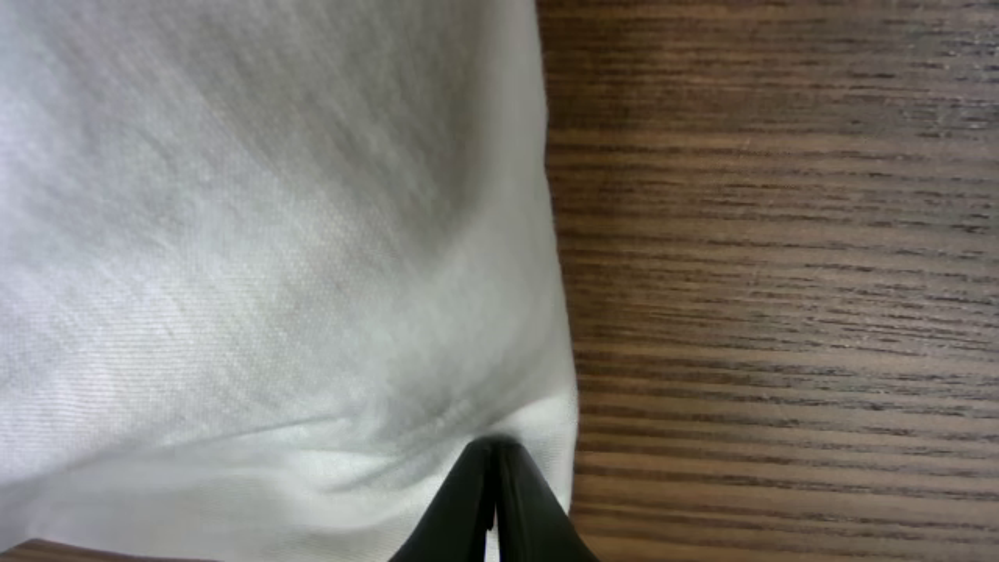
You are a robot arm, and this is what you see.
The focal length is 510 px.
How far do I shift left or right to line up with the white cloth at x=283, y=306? Compared with the fingertips, the white cloth at x=283, y=306 sits off to the side by 3.1 cm left.
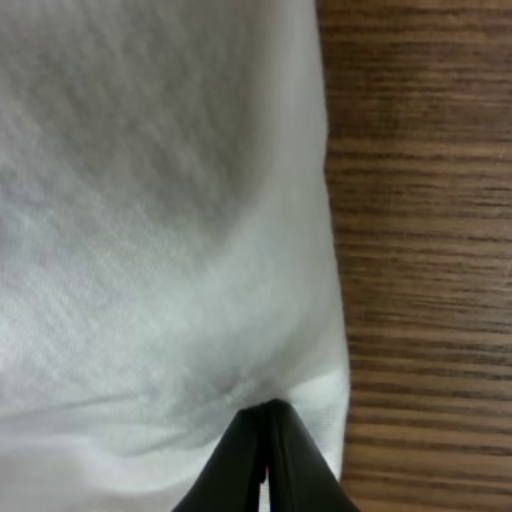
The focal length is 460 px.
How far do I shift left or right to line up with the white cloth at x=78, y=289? Compared with the fingertips, the white cloth at x=78, y=289 sits off to the side by 3.7 cm left.
